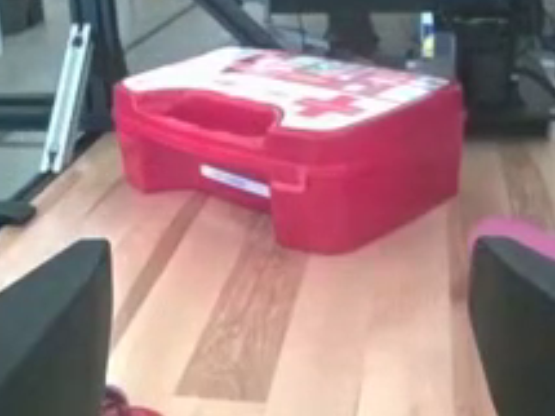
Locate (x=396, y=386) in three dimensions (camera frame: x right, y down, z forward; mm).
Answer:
(57, 86, 427)

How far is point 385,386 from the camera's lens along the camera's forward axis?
16.83 inches

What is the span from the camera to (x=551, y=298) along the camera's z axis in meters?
0.089

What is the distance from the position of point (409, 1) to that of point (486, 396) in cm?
87.9

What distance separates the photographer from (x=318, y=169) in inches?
21.07

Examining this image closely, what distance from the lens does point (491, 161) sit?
69.4 cm

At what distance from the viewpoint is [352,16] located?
1.233m

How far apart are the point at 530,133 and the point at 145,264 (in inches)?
14.88

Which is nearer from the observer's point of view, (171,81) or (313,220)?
(313,220)

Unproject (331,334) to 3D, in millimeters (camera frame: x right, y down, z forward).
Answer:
(28, 68, 470)

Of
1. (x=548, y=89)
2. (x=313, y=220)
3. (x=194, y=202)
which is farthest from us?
(x=548, y=89)

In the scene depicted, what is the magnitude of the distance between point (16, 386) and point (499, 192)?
0.599 meters

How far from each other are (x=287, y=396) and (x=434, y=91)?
26.2 cm

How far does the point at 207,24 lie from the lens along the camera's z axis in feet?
2.686

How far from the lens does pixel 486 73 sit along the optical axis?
0.744 metres

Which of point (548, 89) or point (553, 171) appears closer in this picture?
point (553, 171)

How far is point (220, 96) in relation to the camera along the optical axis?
61.0 centimetres

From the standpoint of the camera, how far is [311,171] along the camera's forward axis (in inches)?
21.10

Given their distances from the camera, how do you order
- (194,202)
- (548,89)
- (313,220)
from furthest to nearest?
(548,89)
(194,202)
(313,220)

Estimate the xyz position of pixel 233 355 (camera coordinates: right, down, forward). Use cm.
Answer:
(-2.4, 7.7, 45.4)

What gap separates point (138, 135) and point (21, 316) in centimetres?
58.8

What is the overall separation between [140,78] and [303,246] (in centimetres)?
21.6
